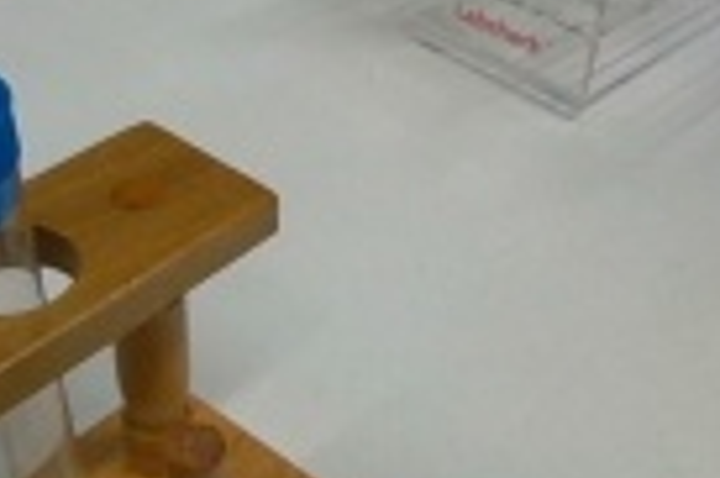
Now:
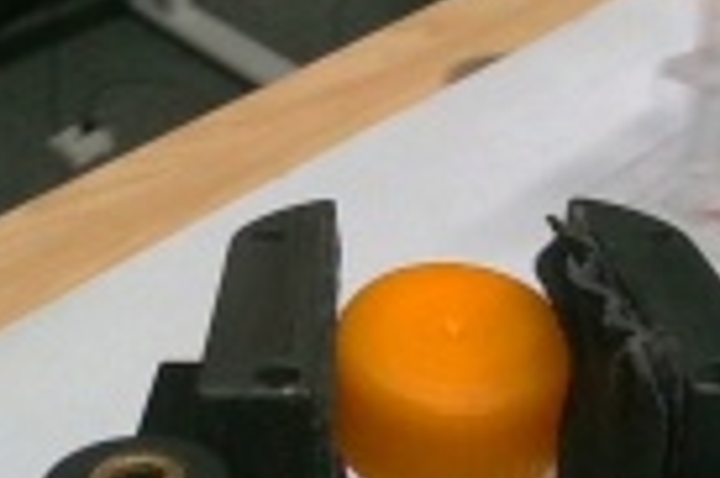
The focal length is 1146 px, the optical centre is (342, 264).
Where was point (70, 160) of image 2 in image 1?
out of view
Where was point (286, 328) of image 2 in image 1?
on the gripper
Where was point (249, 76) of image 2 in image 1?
out of view
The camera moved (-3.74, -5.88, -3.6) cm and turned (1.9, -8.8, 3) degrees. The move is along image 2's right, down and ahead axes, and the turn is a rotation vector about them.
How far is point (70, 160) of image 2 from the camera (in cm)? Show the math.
In image 1: out of view, so can't triangulate
Estimated depth ≈ 168.3 cm
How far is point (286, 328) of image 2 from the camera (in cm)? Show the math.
In image 1: it moves with the camera, so can't triangulate
Estimated depth ≈ 8.2 cm
